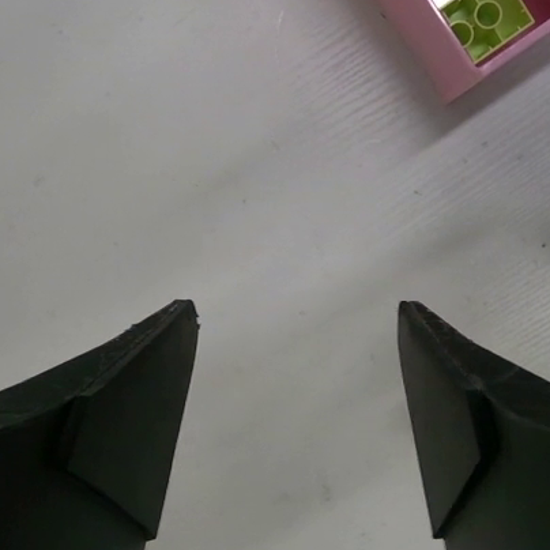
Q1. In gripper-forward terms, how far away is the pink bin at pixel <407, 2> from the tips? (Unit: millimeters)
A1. about 149 mm

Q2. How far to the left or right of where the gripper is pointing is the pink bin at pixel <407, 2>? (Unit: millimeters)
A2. 47 mm to the right

